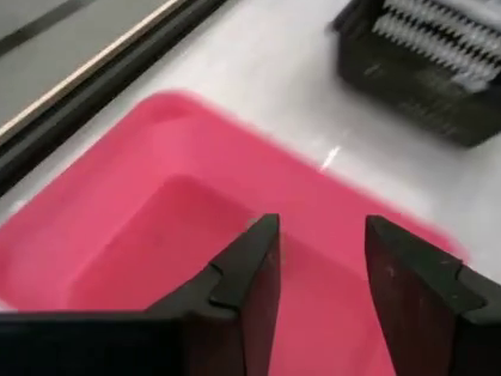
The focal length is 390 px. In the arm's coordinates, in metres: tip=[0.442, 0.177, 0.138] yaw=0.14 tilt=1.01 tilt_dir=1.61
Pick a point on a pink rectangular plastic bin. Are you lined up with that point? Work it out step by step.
Pink rectangular plastic bin: pixel (124, 226)
Where the gripper would land, going straight down: (270, 341)
Error right in the image ≈ -0.090 m
Error up in the image ≈ 0.059 m
Image right, in the arm's axes = (cos(yaw), sin(yaw)) = (cos(0.14), sin(0.14)) = (0.990, 0.140)
Image up, in the arm's axes = (-sin(yaw), cos(yaw)) = (-0.140, 0.990)
Move = error right × image right + error up × image up = -0.090 × (0.990, 0.140) + 0.059 × (-0.140, 0.990) = (-0.097, 0.046) m
Target = tip + move = (0.442, 0.177) + (-0.097, 0.046) = (0.345, 0.223) m
Length of the move = √((-0.097)² + 0.046²) = 0.107 m
Lined up (within 0.02 m)? 0.107 ≥ 0.02, so no
